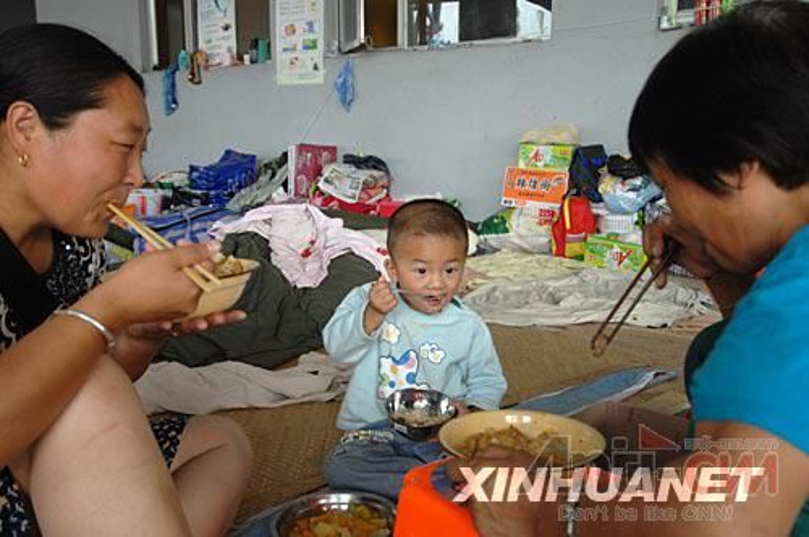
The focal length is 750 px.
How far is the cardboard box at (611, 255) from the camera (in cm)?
362.5
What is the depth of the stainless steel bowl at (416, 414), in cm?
151.7
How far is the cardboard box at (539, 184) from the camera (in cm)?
397.9
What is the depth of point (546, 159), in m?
3.946
